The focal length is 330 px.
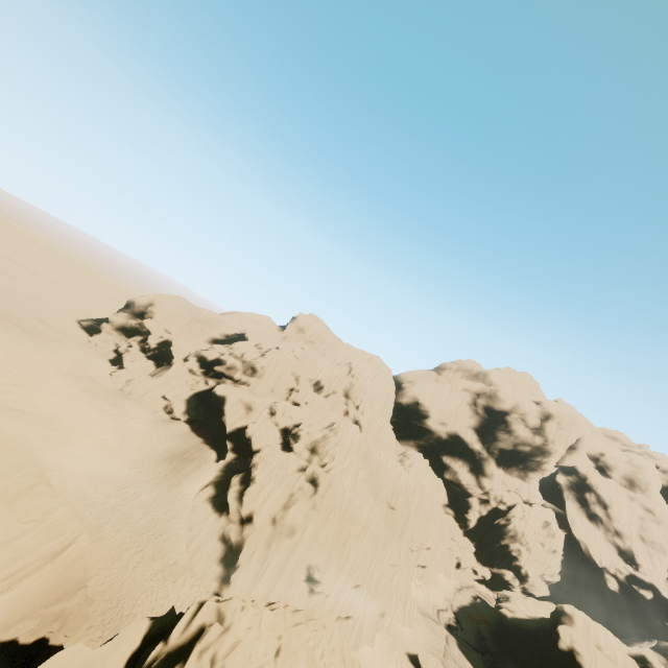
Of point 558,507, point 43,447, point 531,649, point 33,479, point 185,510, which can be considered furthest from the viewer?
point 558,507

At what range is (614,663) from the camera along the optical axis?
3619 centimetres

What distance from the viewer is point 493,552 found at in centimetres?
6431

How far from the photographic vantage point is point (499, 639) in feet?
144

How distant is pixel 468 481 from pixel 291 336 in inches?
1837

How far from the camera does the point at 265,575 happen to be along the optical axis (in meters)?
25.8

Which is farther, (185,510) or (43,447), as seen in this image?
(185,510)

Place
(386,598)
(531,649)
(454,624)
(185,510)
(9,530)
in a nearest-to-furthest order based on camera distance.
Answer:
1. (9,530)
2. (185,510)
3. (386,598)
4. (531,649)
5. (454,624)

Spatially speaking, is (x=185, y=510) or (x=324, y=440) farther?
(x=324, y=440)

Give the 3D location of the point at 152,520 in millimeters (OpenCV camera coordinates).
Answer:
(-15105, 15540, 27859)

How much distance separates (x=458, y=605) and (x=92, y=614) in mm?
51408

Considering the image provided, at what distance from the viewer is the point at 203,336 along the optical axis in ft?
227

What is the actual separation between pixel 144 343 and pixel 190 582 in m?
49.8

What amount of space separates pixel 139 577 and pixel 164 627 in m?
15.1

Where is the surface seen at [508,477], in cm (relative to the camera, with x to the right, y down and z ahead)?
(3586, 2943, 6850)

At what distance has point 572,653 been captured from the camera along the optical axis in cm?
3653

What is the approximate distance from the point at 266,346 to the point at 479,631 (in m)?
52.4

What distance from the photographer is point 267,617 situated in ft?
39.4

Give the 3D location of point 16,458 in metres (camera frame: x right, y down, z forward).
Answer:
(-17.63, 6.92, 18.53)

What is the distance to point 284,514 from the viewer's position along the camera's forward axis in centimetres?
3028

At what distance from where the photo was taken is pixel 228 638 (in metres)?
10.3

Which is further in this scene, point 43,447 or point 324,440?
point 324,440

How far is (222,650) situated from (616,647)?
51.6 m
